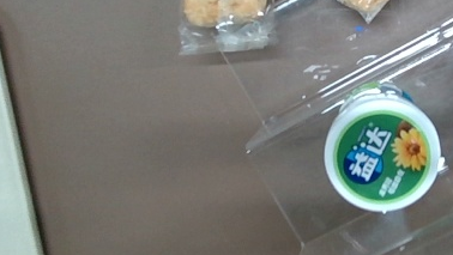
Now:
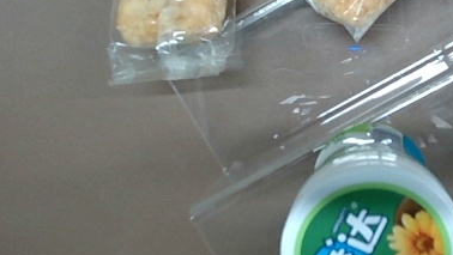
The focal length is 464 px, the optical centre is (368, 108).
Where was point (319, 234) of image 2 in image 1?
[349, 142]
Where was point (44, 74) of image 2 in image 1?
[120, 48]
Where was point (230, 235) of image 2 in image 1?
[266, 175]
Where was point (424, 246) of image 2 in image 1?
[414, 150]
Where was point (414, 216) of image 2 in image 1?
[407, 131]
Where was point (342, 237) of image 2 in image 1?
[363, 144]
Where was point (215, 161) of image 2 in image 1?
[254, 117]
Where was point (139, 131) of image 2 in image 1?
[194, 93]
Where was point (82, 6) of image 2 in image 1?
out of view
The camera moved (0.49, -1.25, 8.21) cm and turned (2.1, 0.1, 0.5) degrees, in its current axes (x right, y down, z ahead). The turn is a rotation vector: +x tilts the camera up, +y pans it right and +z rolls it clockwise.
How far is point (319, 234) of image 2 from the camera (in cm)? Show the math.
Match in image 1: (349, 142)
Lens distortion: small
Corrected for the turn = (349, 142) rotated by (-2.1, -0.1, -0.5) degrees = (348, 159)
Parallax in y = 159 - 234 = -75 px
Pixels from centre = 159 - 108 = 51 px
Depth = (focal length * move down - pixels from centre * move ahead) / parallax = (464 * (-1.25) - 51 * 8.21) / (-75) = (-580 - 418.71) / (-75) = -998.71 / (-75) = 13.3 cm
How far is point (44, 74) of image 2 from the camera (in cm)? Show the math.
Match in image 1: (120, 48)
Lens distortion: small
Corrected for the turn = (120, 48) rotated by (-2.1, -0.1, -0.5) degrees = (120, 67)
Parallax in x = 120 - 44 = 76 px
Pixels from centre = 120 - 368 = -248 px
Depth = (focal length * move right - pixels from centre * move ahead) / parallax = (464 * 0.49 - (-248) * 8.21) / 76 = (227.36 - (-2036.08)) / 76 = 2263.44 / 76 = 29.8 cm
